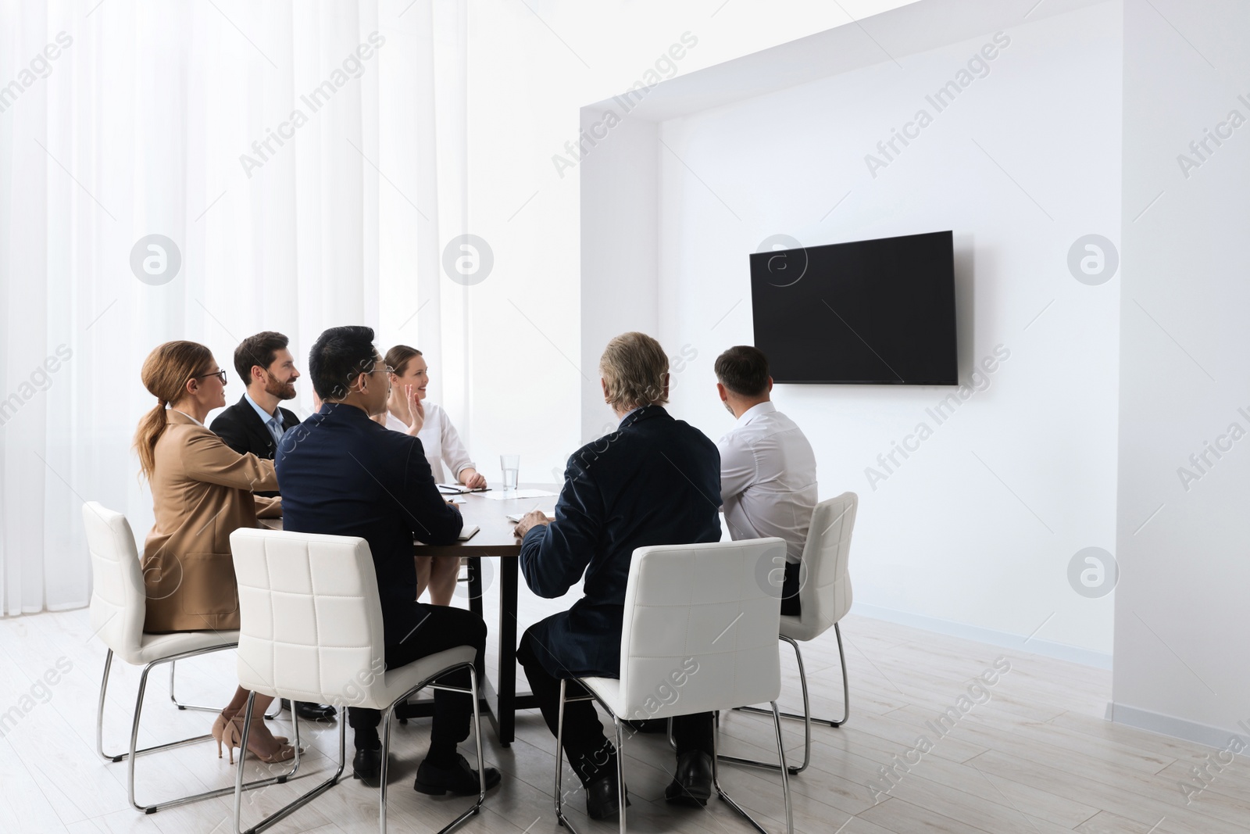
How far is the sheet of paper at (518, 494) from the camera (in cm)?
345.9
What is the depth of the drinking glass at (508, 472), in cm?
342.6
